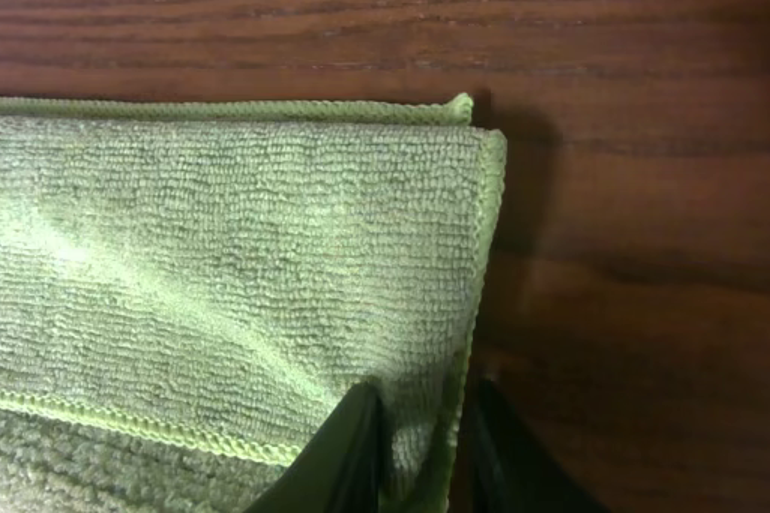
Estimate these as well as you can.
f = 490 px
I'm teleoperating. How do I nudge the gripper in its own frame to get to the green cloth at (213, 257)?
left: 4.5 centimetres, then up: 2.2 centimetres, then forward: 2.6 centimetres

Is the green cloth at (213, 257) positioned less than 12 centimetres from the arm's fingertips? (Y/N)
Y

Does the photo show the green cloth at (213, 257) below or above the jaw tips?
above

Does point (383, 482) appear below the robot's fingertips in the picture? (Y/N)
Y

